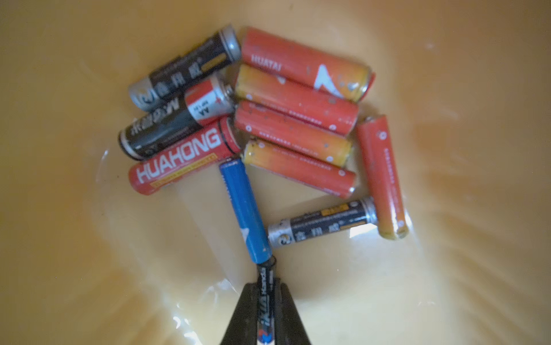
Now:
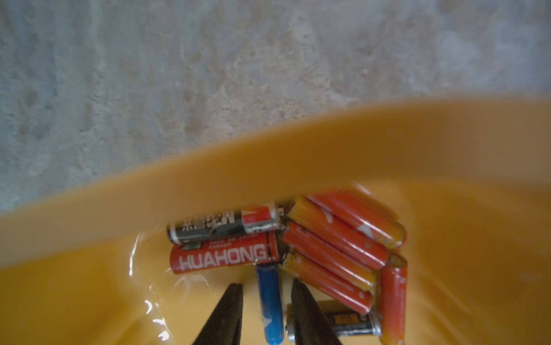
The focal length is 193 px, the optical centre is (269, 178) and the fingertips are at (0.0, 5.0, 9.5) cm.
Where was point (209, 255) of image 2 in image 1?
[163, 158]
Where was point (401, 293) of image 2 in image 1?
[385, 154]
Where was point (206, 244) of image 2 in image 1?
[161, 147]
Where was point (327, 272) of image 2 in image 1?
[296, 154]
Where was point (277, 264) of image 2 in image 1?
[239, 155]
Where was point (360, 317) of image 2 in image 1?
[350, 203]
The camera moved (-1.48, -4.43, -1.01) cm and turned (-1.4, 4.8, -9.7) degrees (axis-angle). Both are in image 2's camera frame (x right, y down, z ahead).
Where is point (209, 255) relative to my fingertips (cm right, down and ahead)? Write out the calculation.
Same point in image 1: (163, 158)
Lens distortion: small
With the camera's turn undone = (163, 158) rotated by (1.4, -4.8, 9.7) degrees = (146, 132)
Shift in y = 132 - 255 = -123 px
Pixels from centre = 132 - 178 = -46 px
Depth = (focal length * move down - pixels from centre * move ahead) / shift = (193 * (-4.43) - (-46) * (-1.01)) / (-123) = (-854.99 - 46.46) / (-123) = -901.45 / (-123) = 7.3 cm
Right of the camera ≈ -2.3 cm
Down from the camera ≈ 2.7 cm
Offset = (right, down, depth) - fingertips = (-2.3, 2.7, 7.3) - (0.0, 5.0, 9.5) = (-2.3, -2.3, -2.2) cm
If I closed now, would that point be between the fingertips? no
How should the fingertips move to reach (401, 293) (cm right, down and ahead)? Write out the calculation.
Same point in image 1: (385, 154)
Lens distortion: small
With the camera's turn undone = (385, 154) rotated by (1.4, -4.8, 9.7) degrees = (367, 168)
Shift in y = 168 - 293 = -125 px
Pixels from centre = 168 - 178 = -10 px
Depth = (focal length * move down - pixels from centre * move ahead) / shift = (193 * (-4.43) - (-10) * (-1.01)) / (-125) = (-854.99 - 10.1) / (-125) = -865.09 / (-125) = 6.9 cm
Right of the camera ≈ 4.7 cm
Down from the camera ≈ 3.9 cm
Offset = (right, down, depth) - fingertips = (4.7, 3.9, 6.9) - (0.0, 5.0, 9.5) = (4.7, -1.1, -2.6) cm
If I closed now, would that point be between the fingertips? no
